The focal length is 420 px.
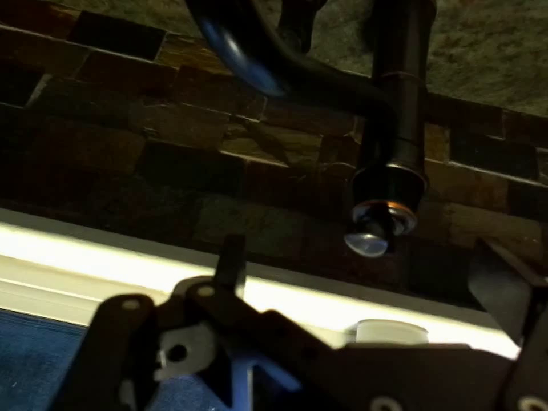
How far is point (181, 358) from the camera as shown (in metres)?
0.116

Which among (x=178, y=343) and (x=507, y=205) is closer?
(x=178, y=343)

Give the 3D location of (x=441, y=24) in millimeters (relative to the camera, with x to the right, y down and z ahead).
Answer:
(163, -176, 407)

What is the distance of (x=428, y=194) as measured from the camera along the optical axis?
41.9 centimetres

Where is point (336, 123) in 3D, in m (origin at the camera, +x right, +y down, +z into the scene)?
(0.067, -0.088, 0.449)

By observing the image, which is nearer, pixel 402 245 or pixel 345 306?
pixel 345 306

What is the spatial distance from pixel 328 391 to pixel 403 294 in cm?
32.0

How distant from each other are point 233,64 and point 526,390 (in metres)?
0.128

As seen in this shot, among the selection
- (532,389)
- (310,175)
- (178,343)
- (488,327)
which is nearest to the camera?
(532,389)

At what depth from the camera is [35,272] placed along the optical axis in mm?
422

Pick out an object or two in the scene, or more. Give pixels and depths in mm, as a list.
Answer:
- lever (367, 244): 292 mm

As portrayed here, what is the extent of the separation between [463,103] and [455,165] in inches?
3.57

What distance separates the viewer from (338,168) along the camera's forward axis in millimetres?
422

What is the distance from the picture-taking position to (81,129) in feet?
1.358

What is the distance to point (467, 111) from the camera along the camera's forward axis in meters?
0.474

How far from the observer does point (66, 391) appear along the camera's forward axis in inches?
3.16

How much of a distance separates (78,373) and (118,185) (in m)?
0.327

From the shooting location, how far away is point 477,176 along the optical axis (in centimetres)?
43.4
